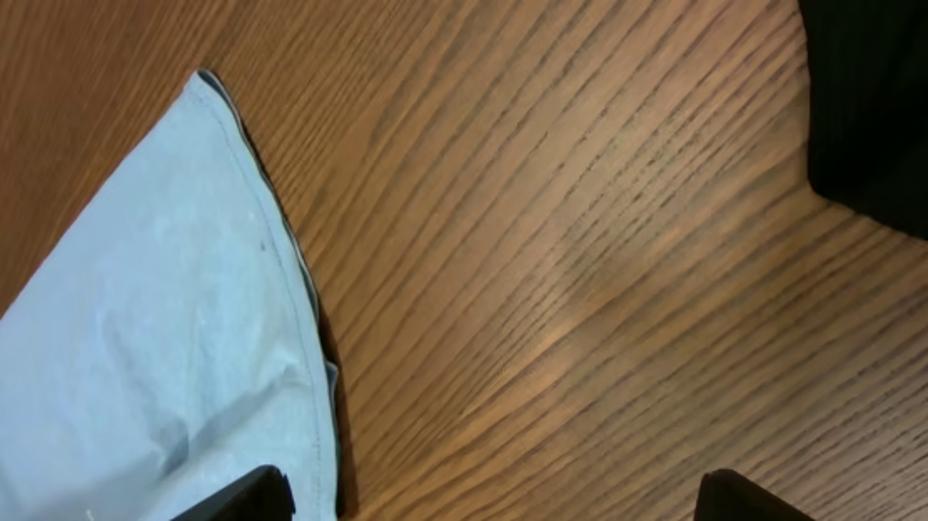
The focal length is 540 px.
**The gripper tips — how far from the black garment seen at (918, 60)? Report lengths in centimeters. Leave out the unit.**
17.7

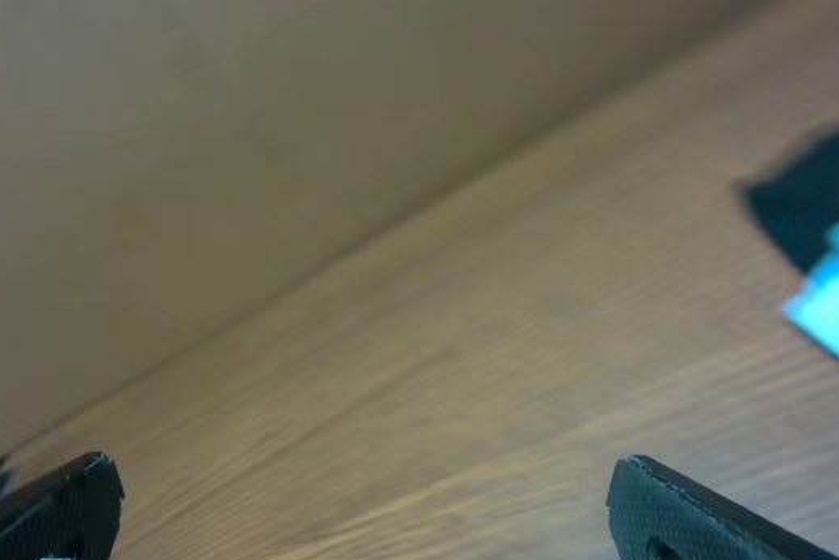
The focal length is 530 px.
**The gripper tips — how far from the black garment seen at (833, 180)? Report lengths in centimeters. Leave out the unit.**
37.3

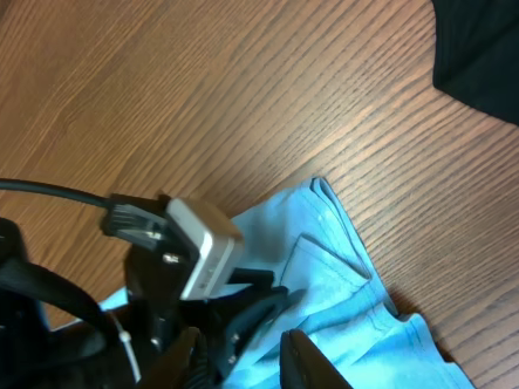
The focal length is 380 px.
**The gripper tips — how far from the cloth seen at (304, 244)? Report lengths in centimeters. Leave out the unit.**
23.2

